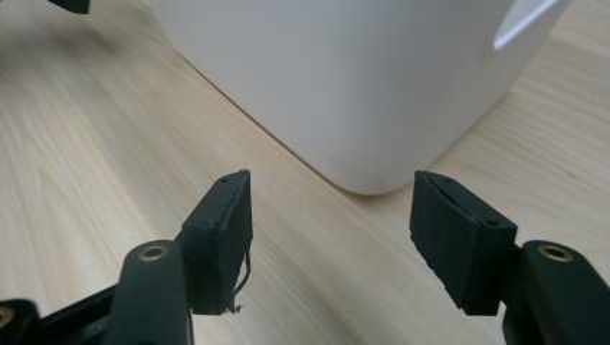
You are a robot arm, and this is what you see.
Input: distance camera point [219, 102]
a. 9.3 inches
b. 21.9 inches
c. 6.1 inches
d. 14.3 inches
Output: a
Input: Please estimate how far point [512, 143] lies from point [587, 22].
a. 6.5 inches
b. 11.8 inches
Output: a
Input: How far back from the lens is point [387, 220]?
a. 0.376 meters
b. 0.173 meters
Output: b
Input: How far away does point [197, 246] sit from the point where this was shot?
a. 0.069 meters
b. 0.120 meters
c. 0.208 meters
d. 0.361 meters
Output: a
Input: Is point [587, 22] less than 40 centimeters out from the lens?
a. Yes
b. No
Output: a
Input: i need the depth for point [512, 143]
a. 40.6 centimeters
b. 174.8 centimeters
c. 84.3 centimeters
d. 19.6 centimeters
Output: d
